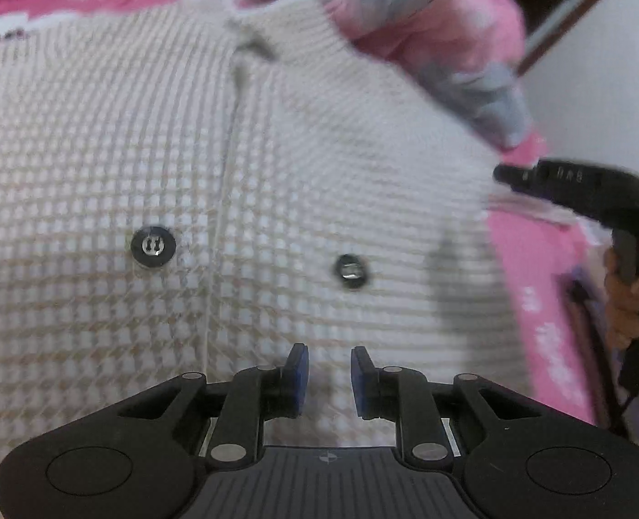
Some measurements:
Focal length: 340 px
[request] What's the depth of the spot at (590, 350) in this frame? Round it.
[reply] The depth is 34 cm.
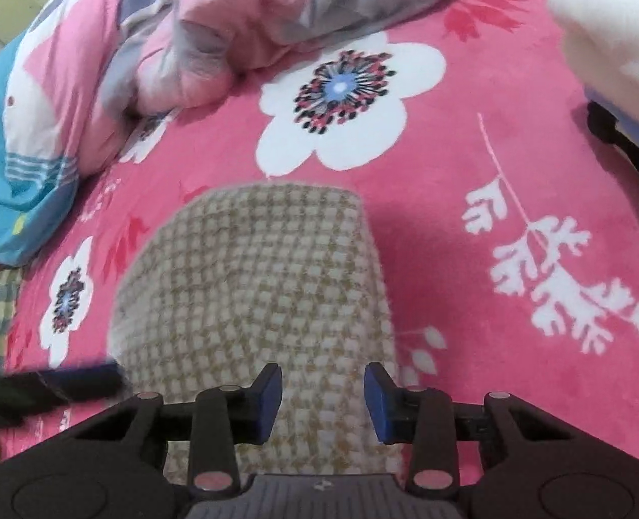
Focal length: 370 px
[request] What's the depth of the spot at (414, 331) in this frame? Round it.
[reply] The depth is 23 cm.
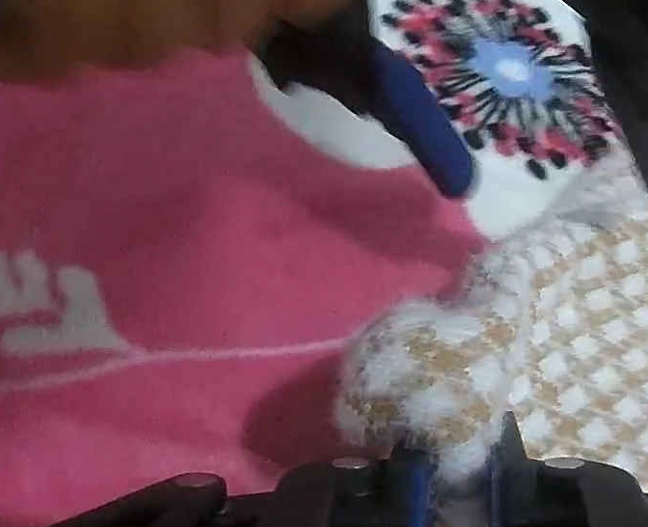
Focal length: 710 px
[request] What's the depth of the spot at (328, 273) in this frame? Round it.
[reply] The depth is 19 cm.
